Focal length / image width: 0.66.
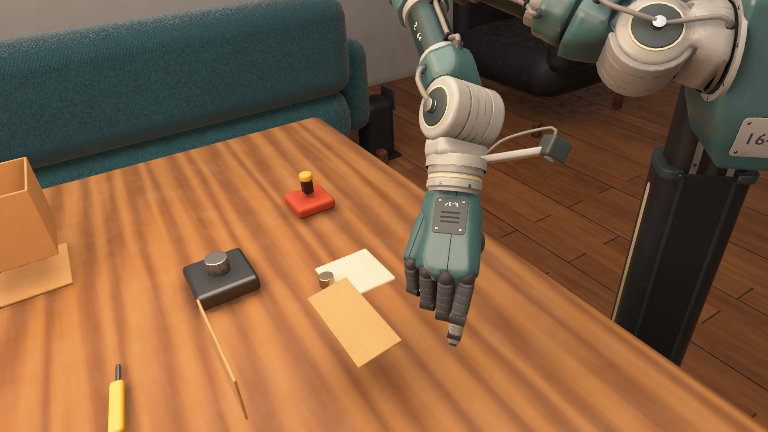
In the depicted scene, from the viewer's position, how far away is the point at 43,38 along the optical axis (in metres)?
1.819

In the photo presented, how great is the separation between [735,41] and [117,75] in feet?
6.508

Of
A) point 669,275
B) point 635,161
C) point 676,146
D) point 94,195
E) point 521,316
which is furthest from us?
point 635,161

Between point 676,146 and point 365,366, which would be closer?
point 365,366

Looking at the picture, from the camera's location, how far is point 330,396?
0.638 metres

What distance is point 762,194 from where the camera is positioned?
2.490 m

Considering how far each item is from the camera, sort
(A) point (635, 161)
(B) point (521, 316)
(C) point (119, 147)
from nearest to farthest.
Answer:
(B) point (521, 316), (C) point (119, 147), (A) point (635, 161)

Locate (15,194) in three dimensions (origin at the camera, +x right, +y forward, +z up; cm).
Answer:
(-54.3, 75.1, 3.2)

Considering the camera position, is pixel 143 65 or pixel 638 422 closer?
pixel 638 422

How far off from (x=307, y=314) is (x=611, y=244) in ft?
5.990

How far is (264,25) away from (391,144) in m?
1.078

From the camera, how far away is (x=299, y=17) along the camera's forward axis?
2.211 metres

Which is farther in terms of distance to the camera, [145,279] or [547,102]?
[547,102]

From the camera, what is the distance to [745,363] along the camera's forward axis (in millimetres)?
1652

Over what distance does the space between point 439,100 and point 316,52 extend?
75.75 inches

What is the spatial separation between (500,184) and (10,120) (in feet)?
7.051

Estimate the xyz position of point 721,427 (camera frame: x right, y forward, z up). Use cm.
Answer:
(38.0, 57.5, -23.8)

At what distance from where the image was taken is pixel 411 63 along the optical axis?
4278 millimetres

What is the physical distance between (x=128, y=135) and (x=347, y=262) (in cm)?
159.3

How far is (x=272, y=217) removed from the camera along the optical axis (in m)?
0.999

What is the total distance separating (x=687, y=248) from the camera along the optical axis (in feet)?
2.952

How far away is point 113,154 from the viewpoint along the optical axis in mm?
2110

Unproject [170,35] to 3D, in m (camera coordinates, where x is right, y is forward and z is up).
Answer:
(-0.829, 1.981, 0.701)
